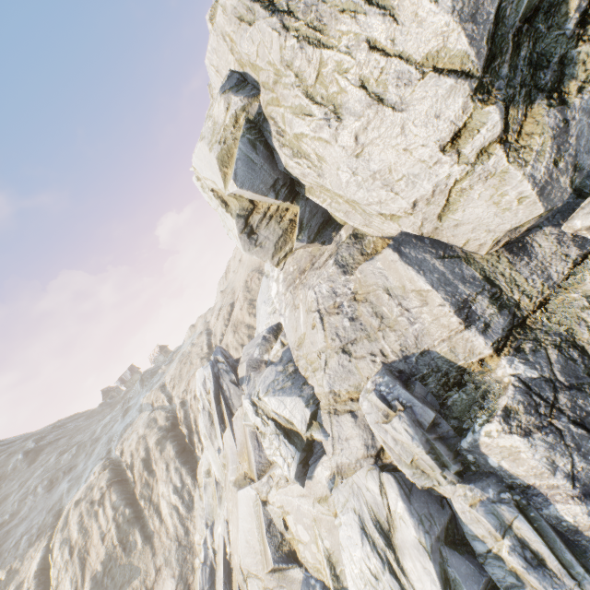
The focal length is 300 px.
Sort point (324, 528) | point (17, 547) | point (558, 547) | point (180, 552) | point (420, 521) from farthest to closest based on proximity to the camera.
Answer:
point (17, 547) > point (180, 552) > point (324, 528) > point (420, 521) > point (558, 547)

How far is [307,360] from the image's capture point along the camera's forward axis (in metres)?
15.4

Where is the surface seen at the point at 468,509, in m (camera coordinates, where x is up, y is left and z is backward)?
(-6.69, -5.42, -9.20)

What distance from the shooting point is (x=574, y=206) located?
930 cm

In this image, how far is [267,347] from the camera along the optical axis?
63.4 feet

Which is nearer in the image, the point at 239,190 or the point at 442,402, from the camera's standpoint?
the point at 442,402

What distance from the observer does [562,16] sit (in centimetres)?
729

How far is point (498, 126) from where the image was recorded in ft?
24.9

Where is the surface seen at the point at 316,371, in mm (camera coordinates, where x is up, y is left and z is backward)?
(-3816, -1074, -14625)

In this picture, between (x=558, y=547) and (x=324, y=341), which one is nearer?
(x=558, y=547)

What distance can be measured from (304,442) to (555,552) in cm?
936

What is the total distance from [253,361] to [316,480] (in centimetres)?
809

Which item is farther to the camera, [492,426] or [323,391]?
[323,391]

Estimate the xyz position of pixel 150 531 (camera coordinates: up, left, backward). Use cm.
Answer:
(-2075, 1266, -2589)

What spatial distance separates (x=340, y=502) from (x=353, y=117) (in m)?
15.1

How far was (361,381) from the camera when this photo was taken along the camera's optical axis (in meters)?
12.8

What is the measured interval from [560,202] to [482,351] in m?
4.83

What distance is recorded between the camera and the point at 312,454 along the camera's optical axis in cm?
1469

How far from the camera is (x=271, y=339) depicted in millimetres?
19281

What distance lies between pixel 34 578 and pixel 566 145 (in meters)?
50.2

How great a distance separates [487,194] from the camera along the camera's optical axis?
29.5ft

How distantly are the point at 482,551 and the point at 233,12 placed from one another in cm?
2077

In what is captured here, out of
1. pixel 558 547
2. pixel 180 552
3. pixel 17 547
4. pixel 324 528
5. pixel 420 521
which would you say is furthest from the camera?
pixel 17 547
